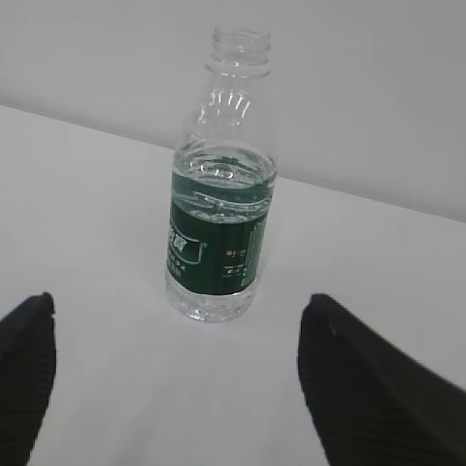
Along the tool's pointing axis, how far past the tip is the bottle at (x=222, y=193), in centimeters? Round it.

Roughly 14 cm

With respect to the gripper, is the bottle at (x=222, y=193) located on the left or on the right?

Right

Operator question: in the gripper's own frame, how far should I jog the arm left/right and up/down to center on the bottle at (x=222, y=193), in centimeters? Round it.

3 cm right / 2 cm down

